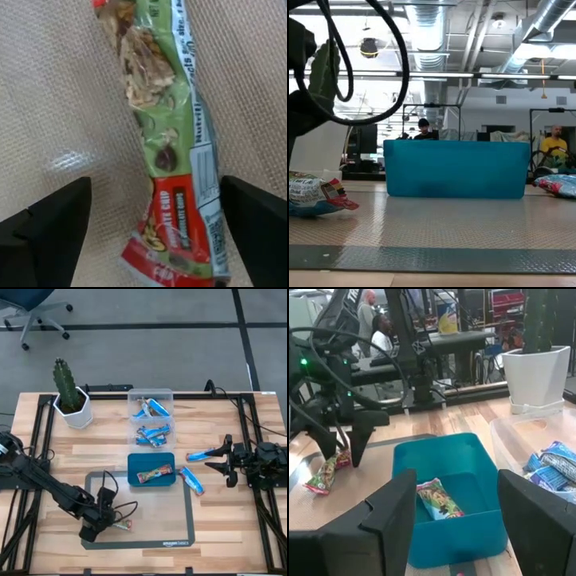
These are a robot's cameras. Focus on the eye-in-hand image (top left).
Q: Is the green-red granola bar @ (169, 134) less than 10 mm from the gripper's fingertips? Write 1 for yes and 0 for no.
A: 0
